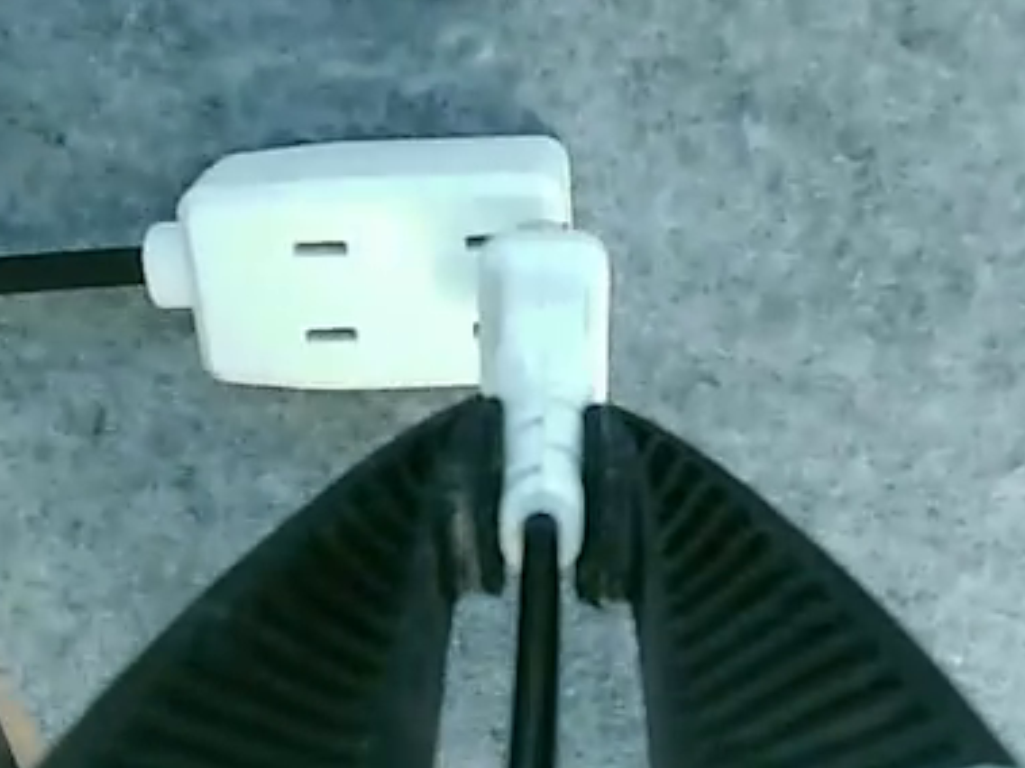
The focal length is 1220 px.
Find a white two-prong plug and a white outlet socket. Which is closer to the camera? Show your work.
White two-prong plug: at (542, 328), depth: about 13.6 cm
White outlet socket: at (347, 271), depth: about 16.1 cm
Comparison: 13.6 < 16.1
Closer to the camera: white two-prong plug
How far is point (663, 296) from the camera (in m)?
0.176
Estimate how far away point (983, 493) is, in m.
0.182
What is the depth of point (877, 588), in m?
0.188
